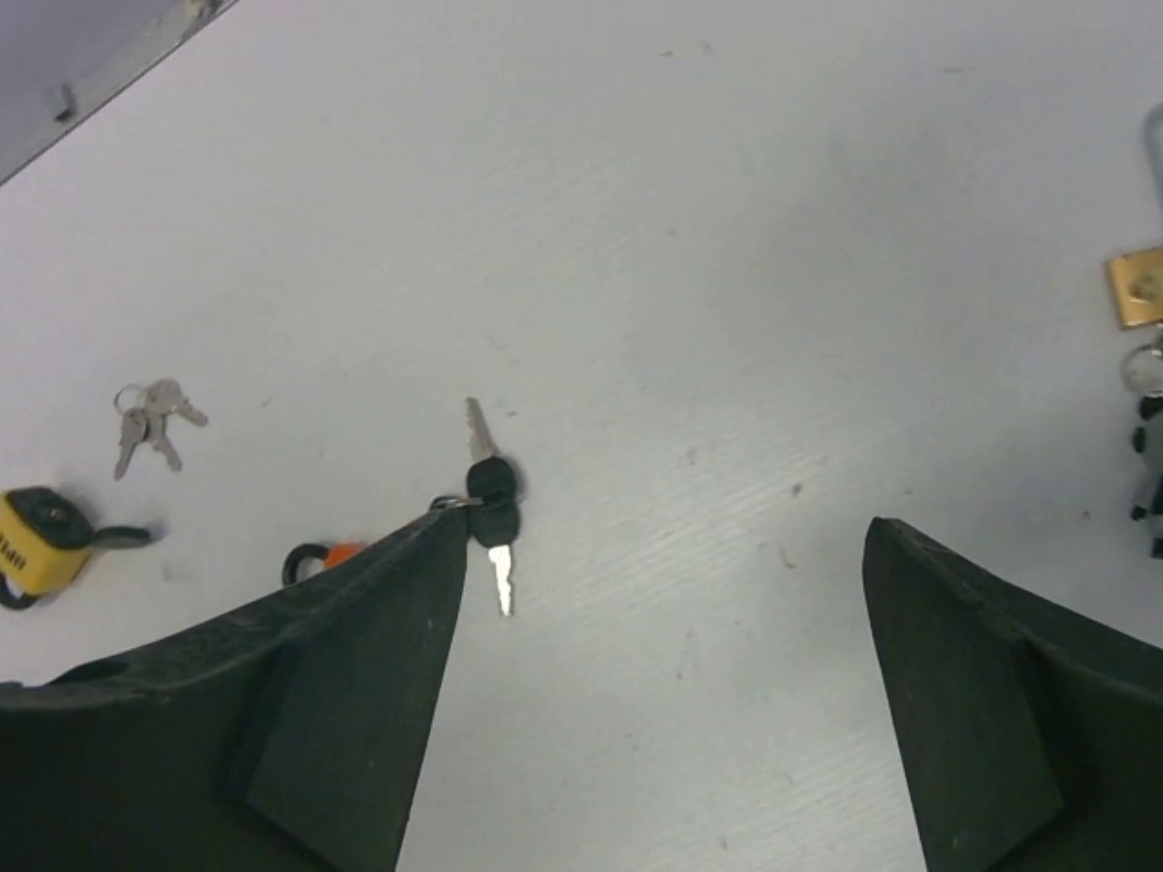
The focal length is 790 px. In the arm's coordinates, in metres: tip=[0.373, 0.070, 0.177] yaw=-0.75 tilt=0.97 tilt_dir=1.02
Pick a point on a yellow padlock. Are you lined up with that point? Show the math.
Yellow padlock: pixel (44, 540)
Where the gripper would land if lowered straight down: (790, 508)
Gap right in the image ≈ -0.373 m
Gap up in the image ≈ -0.019 m
Image right, in the arm's axes = (cos(yaw), sin(yaw)) = (cos(-0.75), sin(-0.75)) = (0.732, -0.682)
Image up, in the arm's axes = (-sin(yaw), cos(yaw)) = (0.682, 0.732)
Move = gap right × image right + gap up × image up = -0.373 × (0.732, -0.682) + (-0.019) × (0.682, 0.732) = (-0.286, 0.240) m
New position = tip + move = (0.373, 0.070) + (-0.286, 0.240) = (0.087, 0.310) m
Distance to move = √((-0.286)² + 0.240²) = 0.373 m
Lined up (within 0.02 m)? 0.373 ≥ 0.02, so no
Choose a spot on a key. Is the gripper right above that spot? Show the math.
Key: pixel (135, 418)
Where the gripper would land if lowered straight down: (790, 508)
Gap right in the image ≈ -0.349 m
Gap up in the image ≈ 0.044 m
Image right, in the arm's axes = (cos(yaw), sin(yaw)) = (cos(-0.75), sin(-0.75)) = (0.732, -0.682)
Image up, in the arm's axes = (-sin(yaw), cos(yaw)) = (0.682, 0.732)
Move = gap right × image right + gap up × image up = -0.349 × (0.732, -0.682) + 0.044 × (0.682, 0.732) = (-0.225, 0.270) m
New position = tip + move = (0.373, 0.070) + (-0.225, 0.270) = (0.148, 0.340) m
Distance to move = √((-0.225)² + 0.270²) = 0.351 m
Lined up (within 0.02 m)? 0.351 ≥ 0.02, so no
